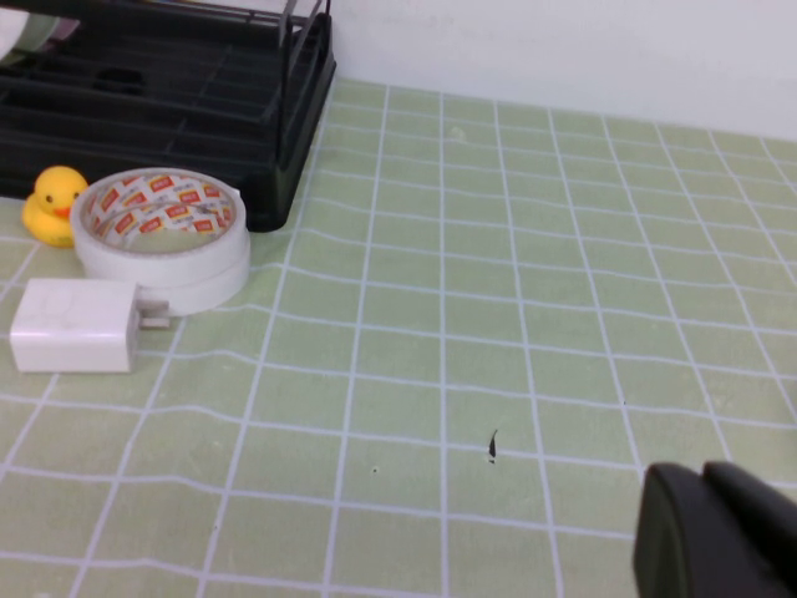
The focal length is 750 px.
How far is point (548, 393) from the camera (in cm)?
41.4
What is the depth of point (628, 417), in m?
0.410
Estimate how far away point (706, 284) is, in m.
0.507
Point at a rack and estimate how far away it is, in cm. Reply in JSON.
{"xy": [212, 90], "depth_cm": 58.7}
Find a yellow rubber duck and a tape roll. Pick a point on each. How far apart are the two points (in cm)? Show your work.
Yellow rubber duck: pixel (59, 186), depth ~ 42.8 cm
Tape roll: pixel (131, 211), depth ~ 44.9 cm
Offset across the image ~ 3.5 cm
Depth offset = 44.9 - 42.8 = 2.1 cm
Total distance = sqrt(offset across the image**2 + depth offset**2) = sqrt(3.5**2 + 2.1**2) = 4.1 cm
